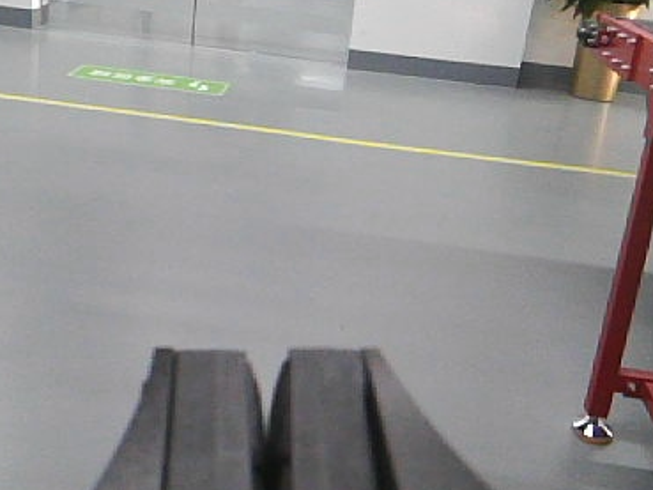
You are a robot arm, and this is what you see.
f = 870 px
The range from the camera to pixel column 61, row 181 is 2.72 m.
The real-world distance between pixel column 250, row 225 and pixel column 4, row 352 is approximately 0.94 m.
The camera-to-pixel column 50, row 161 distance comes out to 2.87 m.
